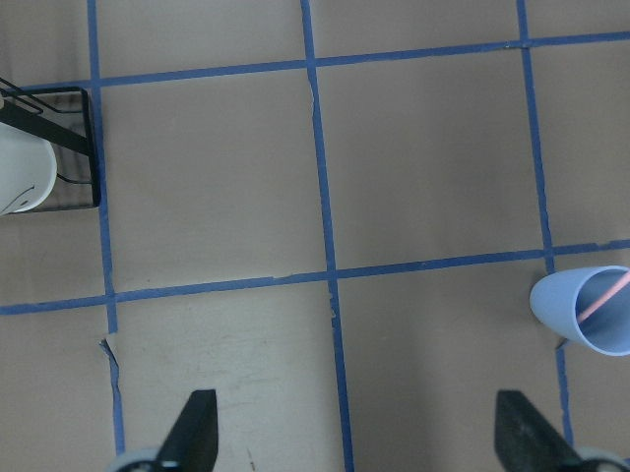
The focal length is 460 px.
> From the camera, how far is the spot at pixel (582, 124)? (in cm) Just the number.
51.4
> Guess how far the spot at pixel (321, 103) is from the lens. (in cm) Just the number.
51.0
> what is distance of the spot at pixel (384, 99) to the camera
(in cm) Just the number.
51.1
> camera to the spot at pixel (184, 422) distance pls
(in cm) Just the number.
12.4
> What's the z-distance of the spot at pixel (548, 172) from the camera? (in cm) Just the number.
51.0
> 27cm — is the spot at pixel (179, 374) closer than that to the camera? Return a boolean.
false
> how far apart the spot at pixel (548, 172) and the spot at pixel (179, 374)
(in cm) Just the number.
46.3
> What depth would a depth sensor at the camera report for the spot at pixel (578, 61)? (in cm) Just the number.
51.7
